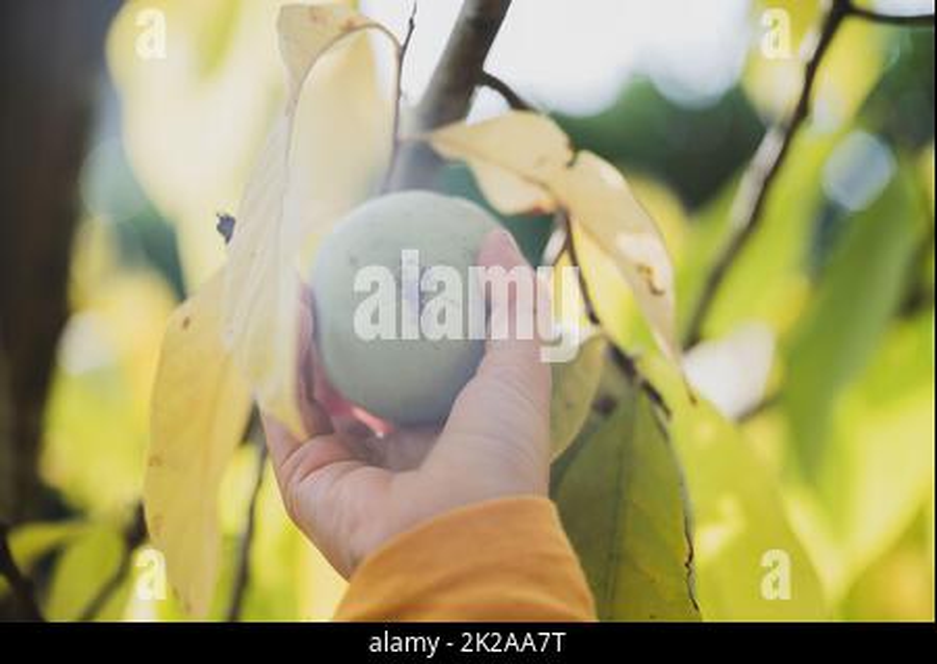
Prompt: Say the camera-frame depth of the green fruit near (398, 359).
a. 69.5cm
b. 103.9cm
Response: a.

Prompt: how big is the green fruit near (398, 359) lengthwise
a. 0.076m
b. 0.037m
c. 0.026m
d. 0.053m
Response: a.

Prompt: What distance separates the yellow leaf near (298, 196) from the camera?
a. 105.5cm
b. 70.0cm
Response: b.

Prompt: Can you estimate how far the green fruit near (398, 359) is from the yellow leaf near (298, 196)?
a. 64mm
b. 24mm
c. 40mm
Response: a.

